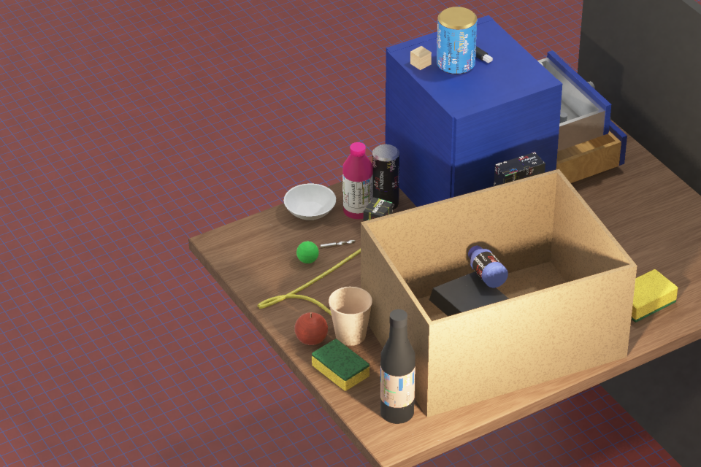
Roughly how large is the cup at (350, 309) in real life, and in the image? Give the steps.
True size ≈ 10.7 cm
Edges: (350, 287), (350, 345)
Apparent size = 345 - 287 = 58 px
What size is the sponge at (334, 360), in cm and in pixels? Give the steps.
True size ≈ 9.8 cm
Edges: (319, 348), (361, 380)
Apparent size = √((361 - 319)² + (380 - 348)²) = 53 px
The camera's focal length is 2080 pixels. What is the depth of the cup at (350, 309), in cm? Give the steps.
Distance from the camera = focal length × true size / apparent size = 2080 × 10.7 / 58 = 383.7 cm
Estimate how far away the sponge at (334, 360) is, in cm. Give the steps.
Distance from the camera = focal length × true size / apparent size = 2080 × 9.8 / 53 = 384.6 cm
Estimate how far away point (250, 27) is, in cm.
592.4
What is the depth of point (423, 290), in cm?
391.6
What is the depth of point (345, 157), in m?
5.455
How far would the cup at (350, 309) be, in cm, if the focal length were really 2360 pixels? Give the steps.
Distance from the camera = focal length × true size / apparent size = 2360 × 10.7 / 58 = 435.4 cm
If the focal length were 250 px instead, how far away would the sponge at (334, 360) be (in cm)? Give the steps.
Distance from the camera = focal length × true size / apparent size = 250 × 9.8 / 53 = 46.2 cm
